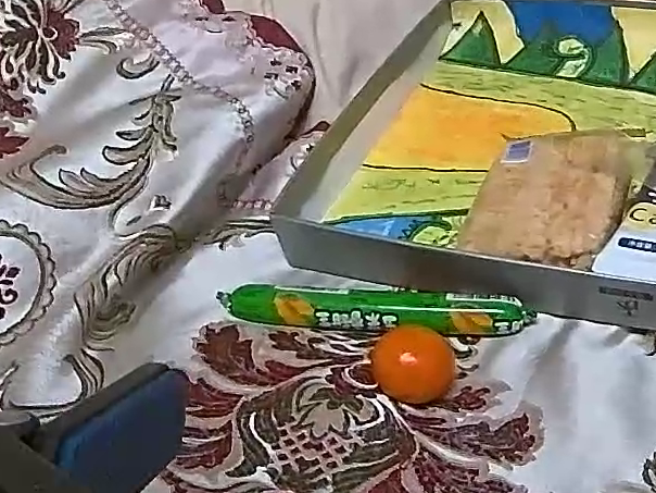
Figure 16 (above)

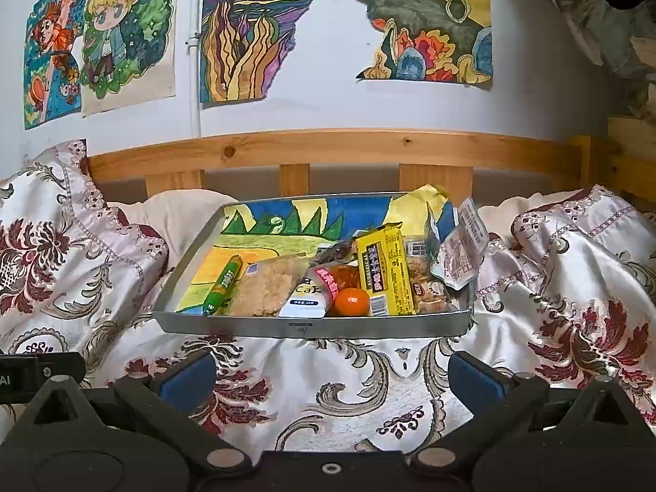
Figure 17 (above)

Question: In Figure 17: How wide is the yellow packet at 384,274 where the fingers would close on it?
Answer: The estimated width of the yellow packet at 384,274 is 5.0 cm.

